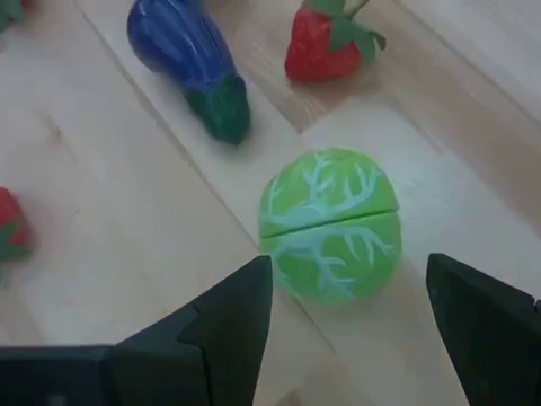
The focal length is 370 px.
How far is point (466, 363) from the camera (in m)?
0.083
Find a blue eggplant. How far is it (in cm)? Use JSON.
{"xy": [177, 44], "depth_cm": 14.8}
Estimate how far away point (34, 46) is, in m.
0.195
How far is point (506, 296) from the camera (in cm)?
7.5
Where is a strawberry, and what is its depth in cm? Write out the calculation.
Pixel: (333, 43)
Edges: (291, 41), (386, 41)
Apparent span = 386 - 291 = 95 px
Physical span ≈ 4.0 cm
Distance from the camera = focal length × physical span / apparent span = 370 × 4.0 / 95 = 15.6 cm
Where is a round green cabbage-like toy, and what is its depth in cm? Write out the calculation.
Pixel: (330, 237)
Edges: (322, 151), (336, 303)
Apparent span = √((336 - 322)² + (303 - 151)²) = 153 px
Physical span ≈ 5.0 cm
Distance from the camera = focal length × physical span / apparent span = 370 × 5.0 / 153 = 12.1 cm
